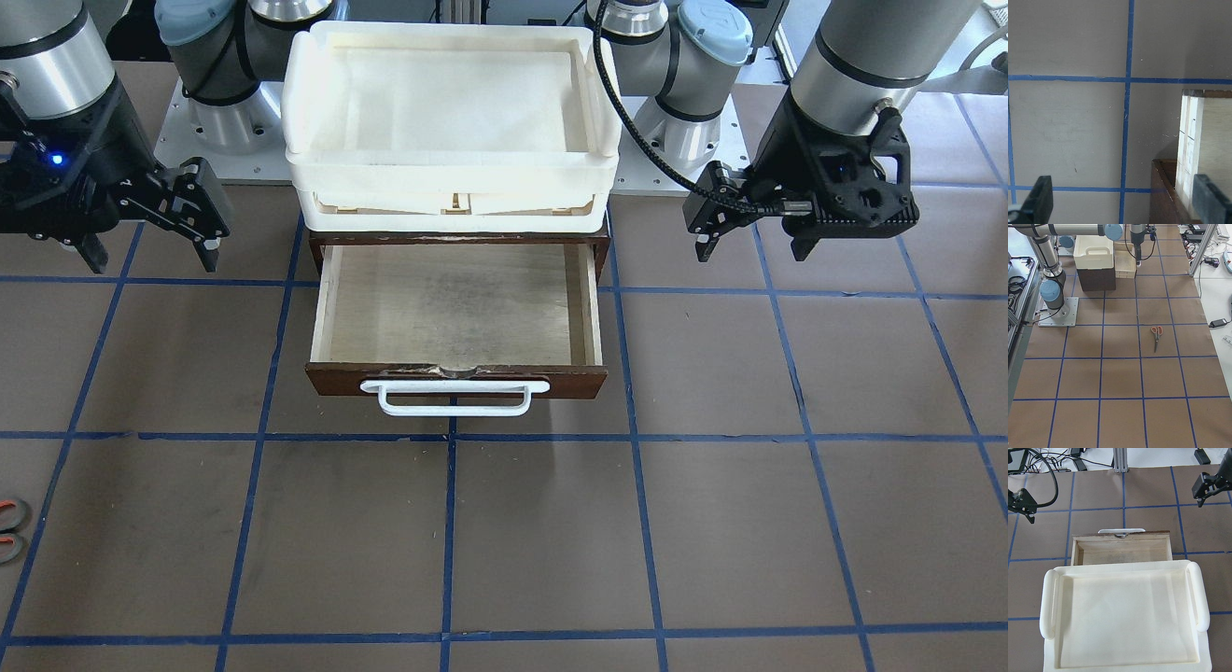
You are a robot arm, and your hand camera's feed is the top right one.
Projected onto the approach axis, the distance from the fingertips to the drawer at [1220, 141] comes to 8 in.
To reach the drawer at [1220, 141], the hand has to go right.
